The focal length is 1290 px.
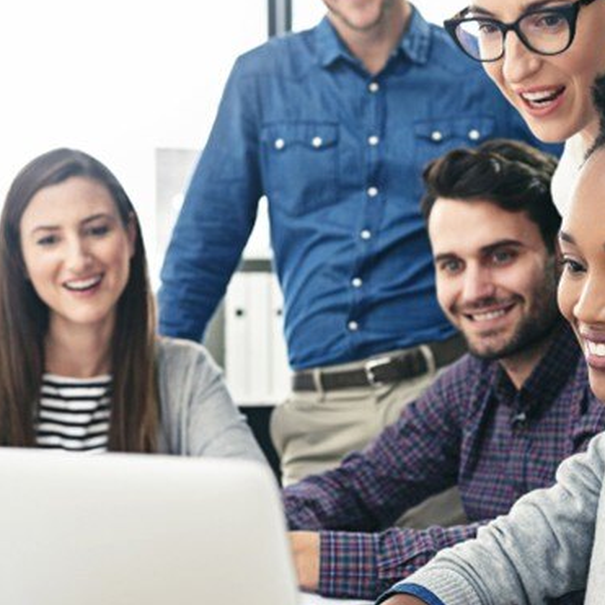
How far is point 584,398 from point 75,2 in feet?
7.68

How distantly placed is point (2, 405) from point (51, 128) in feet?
5.13

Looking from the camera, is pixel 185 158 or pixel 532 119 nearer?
pixel 532 119

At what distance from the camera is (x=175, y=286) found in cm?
278

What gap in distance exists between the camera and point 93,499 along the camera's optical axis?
677mm

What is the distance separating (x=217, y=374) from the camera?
231 centimetres

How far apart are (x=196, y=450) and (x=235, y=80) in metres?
0.96

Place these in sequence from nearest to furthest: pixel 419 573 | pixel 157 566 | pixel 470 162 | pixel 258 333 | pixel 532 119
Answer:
pixel 157 566, pixel 419 573, pixel 532 119, pixel 470 162, pixel 258 333

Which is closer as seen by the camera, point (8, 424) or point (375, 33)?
point (8, 424)

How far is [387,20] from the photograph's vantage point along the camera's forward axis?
275 centimetres

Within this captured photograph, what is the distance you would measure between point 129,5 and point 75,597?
3.17 m

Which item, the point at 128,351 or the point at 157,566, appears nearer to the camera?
the point at 157,566

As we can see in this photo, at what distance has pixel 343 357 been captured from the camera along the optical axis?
8.83ft

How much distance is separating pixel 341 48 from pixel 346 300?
56cm

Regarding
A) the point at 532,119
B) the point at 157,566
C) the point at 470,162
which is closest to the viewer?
the point at 157,566

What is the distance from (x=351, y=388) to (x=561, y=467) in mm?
1363

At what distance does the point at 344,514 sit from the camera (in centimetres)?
199

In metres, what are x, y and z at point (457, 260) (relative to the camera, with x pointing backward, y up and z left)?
(-2.04, 0.07, -0.24)

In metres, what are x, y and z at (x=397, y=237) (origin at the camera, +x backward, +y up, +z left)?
(-2.69, 0.14, -0.20)

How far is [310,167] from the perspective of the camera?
2.77m

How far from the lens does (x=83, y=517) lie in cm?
68

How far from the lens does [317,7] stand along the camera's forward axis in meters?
3.76

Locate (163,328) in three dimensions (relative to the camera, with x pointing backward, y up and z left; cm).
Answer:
(-276, -6, 29)
